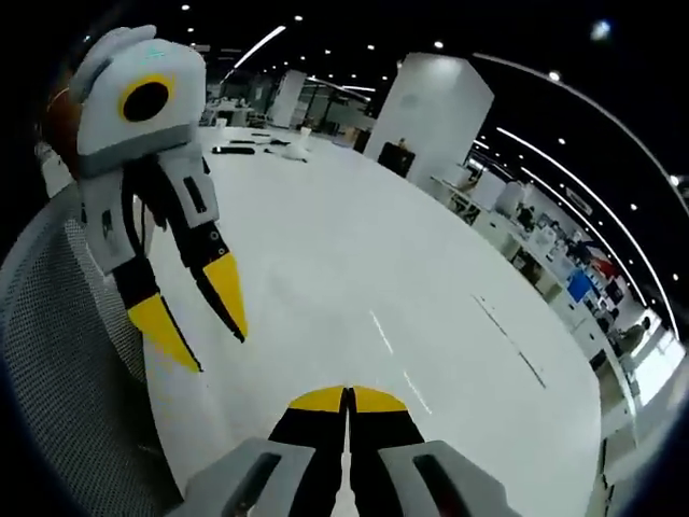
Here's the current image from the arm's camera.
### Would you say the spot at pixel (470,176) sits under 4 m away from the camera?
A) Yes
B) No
A

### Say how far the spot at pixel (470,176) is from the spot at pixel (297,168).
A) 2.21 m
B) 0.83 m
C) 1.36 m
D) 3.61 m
A

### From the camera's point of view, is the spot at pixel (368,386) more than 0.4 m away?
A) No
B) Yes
A

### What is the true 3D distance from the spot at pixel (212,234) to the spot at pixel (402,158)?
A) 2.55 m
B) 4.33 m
A

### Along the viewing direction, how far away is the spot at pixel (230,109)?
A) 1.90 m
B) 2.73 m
B

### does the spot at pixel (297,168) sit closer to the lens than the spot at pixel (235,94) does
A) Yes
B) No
A

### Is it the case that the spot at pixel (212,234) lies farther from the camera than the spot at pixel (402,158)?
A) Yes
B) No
B

